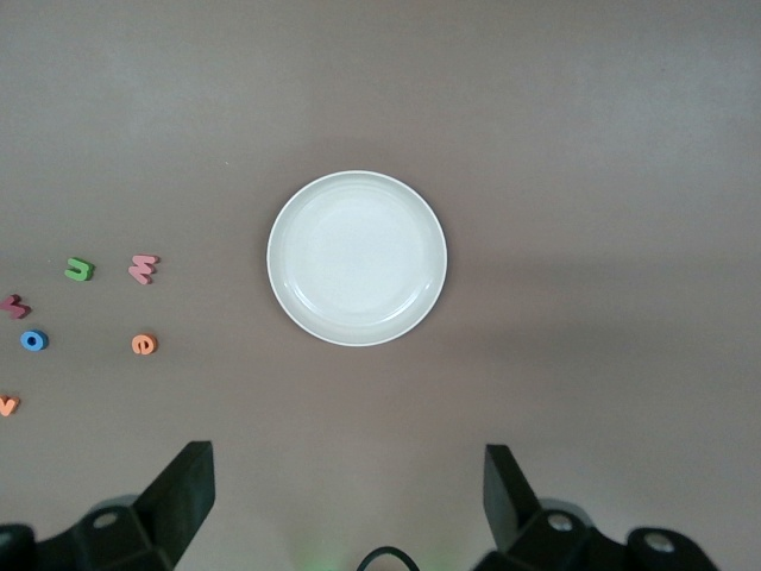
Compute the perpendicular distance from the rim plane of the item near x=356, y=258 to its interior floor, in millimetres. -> 19 mm
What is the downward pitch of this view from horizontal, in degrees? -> 75°
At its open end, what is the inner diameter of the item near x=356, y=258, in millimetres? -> 188 mm
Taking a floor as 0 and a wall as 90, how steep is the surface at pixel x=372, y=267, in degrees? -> 1°
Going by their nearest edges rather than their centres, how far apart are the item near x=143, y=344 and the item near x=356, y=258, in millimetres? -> 162 mm
